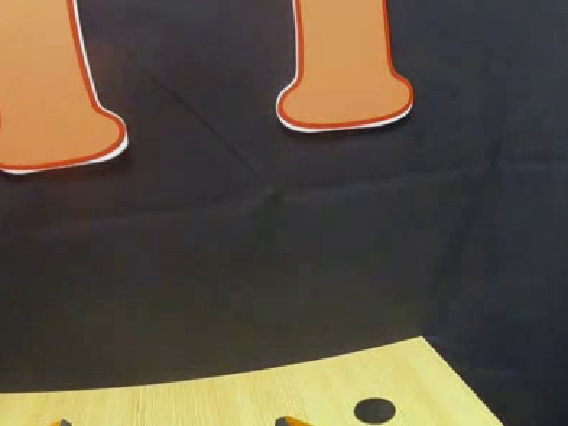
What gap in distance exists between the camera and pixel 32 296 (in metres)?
0.461

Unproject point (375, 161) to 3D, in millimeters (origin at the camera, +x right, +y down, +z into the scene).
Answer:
(98, -61, 479)

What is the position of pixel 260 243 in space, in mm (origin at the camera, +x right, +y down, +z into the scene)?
(-24, 37, 496)

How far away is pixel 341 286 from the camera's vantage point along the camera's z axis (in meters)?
0.556

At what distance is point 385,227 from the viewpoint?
52.5cm

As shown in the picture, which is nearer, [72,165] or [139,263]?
[72,165]

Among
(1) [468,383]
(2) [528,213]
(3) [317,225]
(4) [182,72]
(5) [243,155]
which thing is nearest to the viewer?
(4) [182,72]

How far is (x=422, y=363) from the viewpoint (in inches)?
24.05

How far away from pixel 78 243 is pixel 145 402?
0.275 metres

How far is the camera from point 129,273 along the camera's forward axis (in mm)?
476

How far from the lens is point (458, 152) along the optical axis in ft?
1.632

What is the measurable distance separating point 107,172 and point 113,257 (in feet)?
0.362

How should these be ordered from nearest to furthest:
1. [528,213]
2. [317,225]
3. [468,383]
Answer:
[317,225] < [528,213] < [468,383]

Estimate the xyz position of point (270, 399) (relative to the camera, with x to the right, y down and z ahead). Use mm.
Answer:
(-6, 271, 554)

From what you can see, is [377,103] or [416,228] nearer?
[377,103]

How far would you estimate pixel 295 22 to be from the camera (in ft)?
1.286

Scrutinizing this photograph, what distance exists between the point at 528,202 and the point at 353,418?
1.241ft

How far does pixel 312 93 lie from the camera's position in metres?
0.427

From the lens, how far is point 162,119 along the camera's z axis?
40.6 centimetres

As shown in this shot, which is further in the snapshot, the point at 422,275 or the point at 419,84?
the point at 422,275

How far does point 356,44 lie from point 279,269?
285 mm

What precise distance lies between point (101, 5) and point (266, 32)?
14.9 centimetres

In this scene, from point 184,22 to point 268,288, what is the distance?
0.338m
